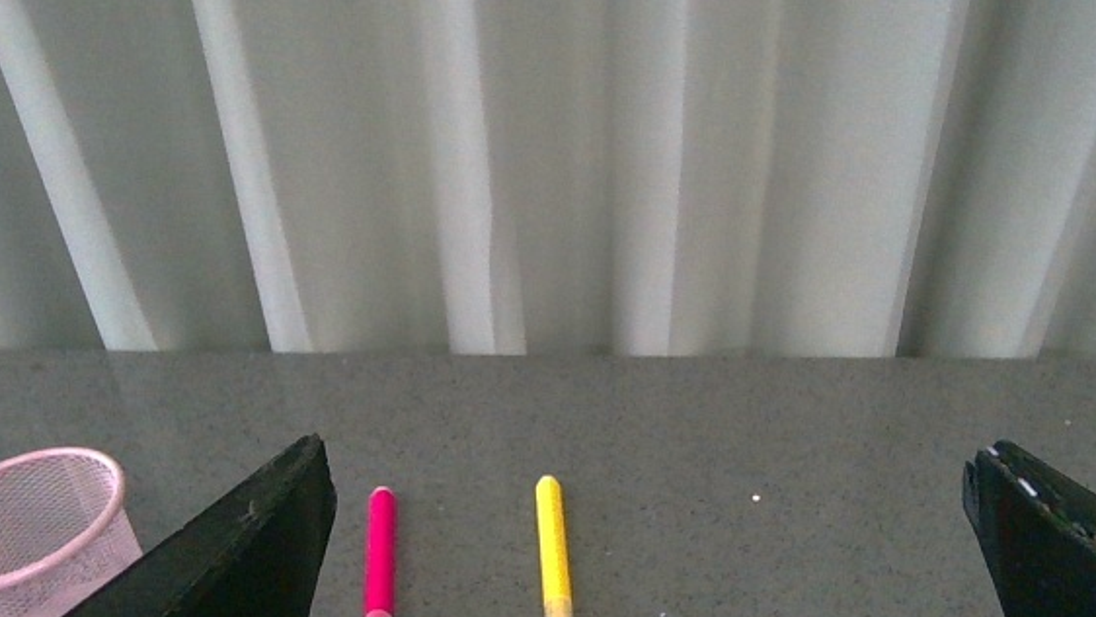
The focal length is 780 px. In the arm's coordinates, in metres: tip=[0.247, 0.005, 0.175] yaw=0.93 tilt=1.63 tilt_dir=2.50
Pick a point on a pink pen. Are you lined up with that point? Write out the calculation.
Pink pen: at (381, 543)
Where the gripper would land if it went straight down: below the picture
Gap right in the picture ≈ -0.128 m
Gap up in the picture ≈ 0.259 m
Picture right, in the arm's axes = (cos(yaw), sin(yaw)) = (cos(0.93), sin(0.93)) = (0.598, 0.802)
Picture up, in the arm's axes = (-sin(yaw), cos(yaw)) = (-0.802, 0.598)
Move = gap right · picture right + gap up · picture up = -0.128 · (0.598, 0.802) + 0.259 · (-0.802, 0.598) = (-0.284, 0.052) m
Target = tip + move = (0.247, 0.005) + (-0.284, 0.052) = (-0.037, 0.057) m
Length of the move = √((-0.284)² + 0.052²) = 0.289 m
Lined up (within 0.02 m)? 0.289 ≥ 0.02, so no
